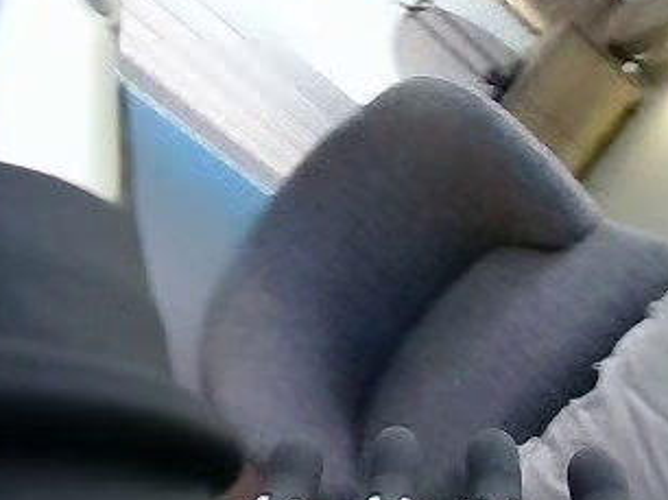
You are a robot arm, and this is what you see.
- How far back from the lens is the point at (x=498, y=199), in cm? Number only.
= 110.2
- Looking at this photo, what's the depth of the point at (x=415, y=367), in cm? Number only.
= 108.9
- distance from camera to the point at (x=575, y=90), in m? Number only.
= 2.061
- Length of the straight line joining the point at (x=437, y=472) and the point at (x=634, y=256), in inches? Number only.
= 14.3
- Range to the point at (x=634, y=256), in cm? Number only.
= 75.1
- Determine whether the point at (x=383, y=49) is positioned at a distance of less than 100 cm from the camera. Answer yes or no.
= No
